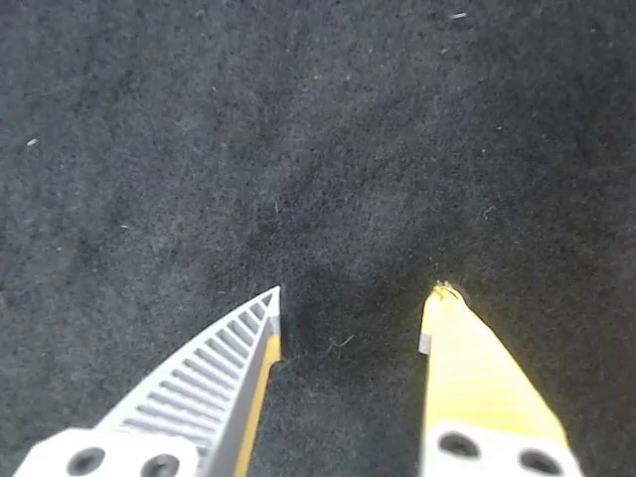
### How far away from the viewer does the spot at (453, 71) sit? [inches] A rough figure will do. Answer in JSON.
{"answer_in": 5}

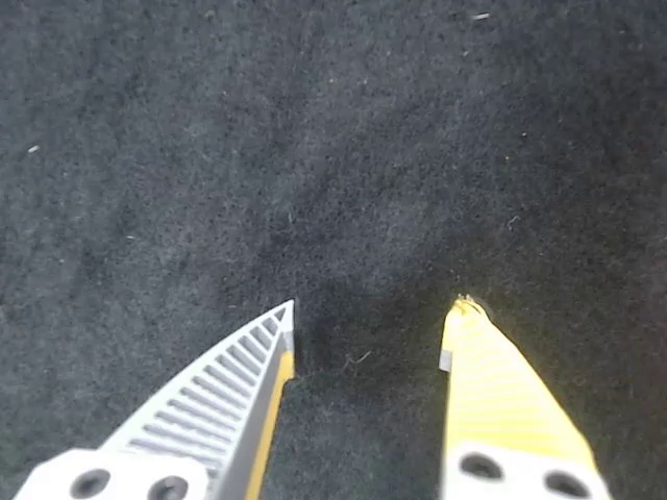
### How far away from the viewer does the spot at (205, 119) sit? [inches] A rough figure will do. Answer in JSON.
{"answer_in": 5}

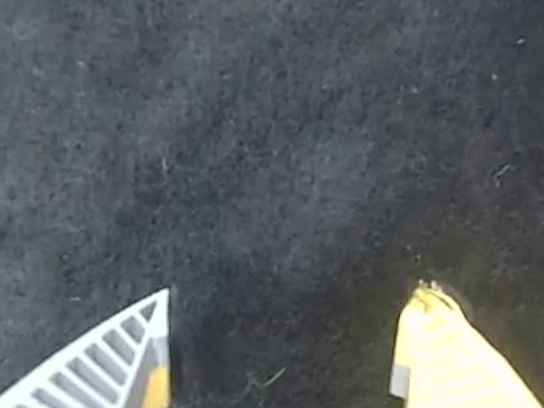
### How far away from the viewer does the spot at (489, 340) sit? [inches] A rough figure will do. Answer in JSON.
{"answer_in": 5}

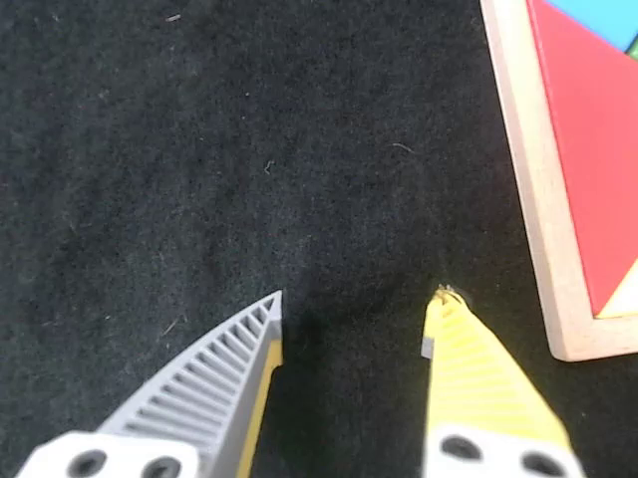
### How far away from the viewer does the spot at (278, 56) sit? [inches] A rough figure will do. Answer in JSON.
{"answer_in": 5}

